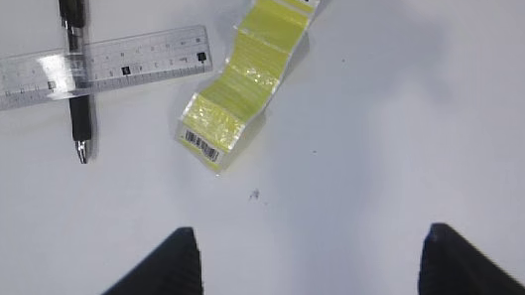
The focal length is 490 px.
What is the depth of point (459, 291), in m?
0.09
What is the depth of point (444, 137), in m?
0.29
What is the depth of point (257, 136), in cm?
31.5
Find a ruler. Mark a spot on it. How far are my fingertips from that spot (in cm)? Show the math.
Where the fingertips would meet: at (307, 239), depth: about 12.1 cm
Ruler: at (33, 78), depth: about 33.6 cm
Forward = object depth - fingertip depth = 33.6 - 12.1 = 21.5 cm
Right of the fingertips: about -18.9 cm
Down from the fingertips: about -6.5 cm
Total distance = sqrt(forward^2 + right^2 + down^2) = sqrt(21.5^2 + (-18.9)^2 + (-6.5)^2) = 29.4 cm
